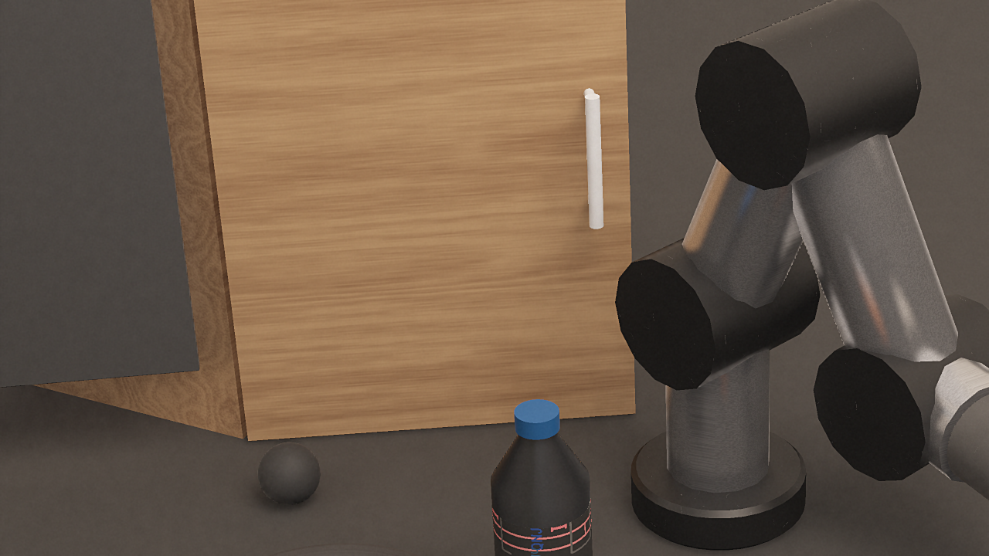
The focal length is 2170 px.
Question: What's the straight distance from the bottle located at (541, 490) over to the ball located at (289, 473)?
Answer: 28cm

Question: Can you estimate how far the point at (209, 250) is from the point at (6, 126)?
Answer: 19cm

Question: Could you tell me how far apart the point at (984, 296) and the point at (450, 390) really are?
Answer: 50cm

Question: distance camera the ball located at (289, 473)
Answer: 164cm

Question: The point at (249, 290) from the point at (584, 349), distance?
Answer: 27cm

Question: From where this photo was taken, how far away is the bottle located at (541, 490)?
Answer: 143cm

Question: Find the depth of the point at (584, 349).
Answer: 173cm

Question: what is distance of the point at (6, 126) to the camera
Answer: 159cm

